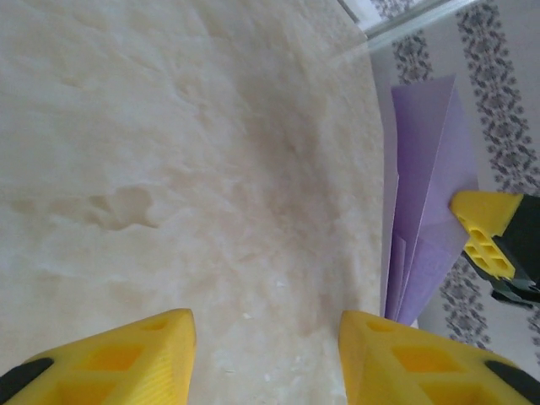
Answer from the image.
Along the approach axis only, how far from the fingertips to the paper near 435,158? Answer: Roughly 0.142 metres.
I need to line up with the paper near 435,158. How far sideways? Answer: Looks like 0.112 metres to the right.
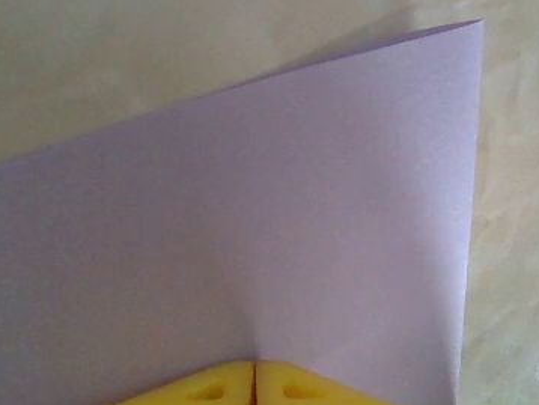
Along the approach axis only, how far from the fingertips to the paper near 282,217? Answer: Roughly 0.007 metres.
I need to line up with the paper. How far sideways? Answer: Looks like 0.004 metres to the right.
